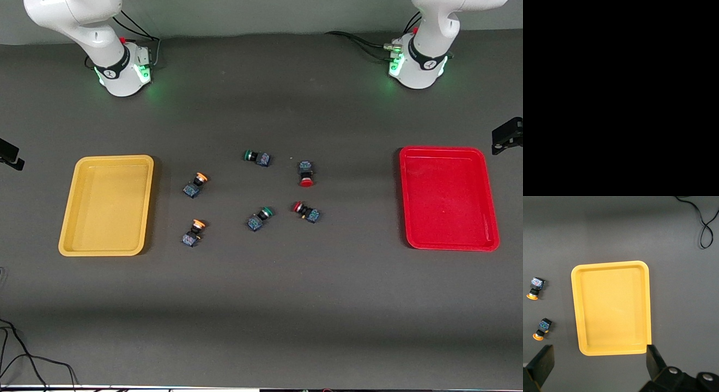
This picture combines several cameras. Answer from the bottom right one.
Question: Looking at the picture, what's the actual width of the yellow tray at 612,308 (metres)?
Answer: Approximately 0.265 meters

